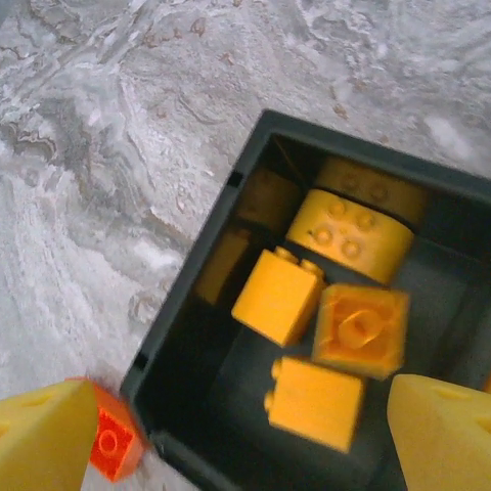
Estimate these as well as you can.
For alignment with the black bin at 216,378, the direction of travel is left.
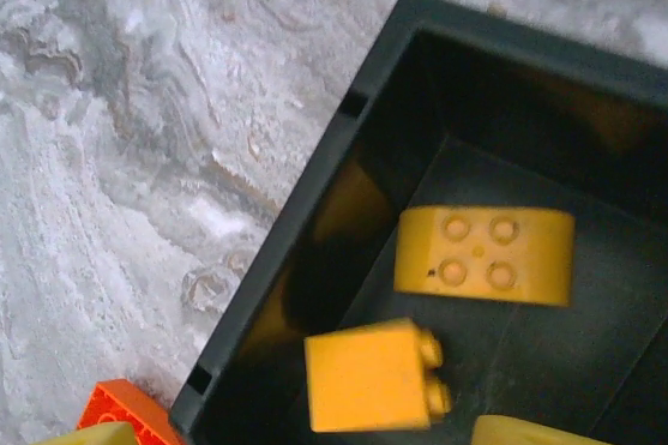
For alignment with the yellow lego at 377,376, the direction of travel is right.
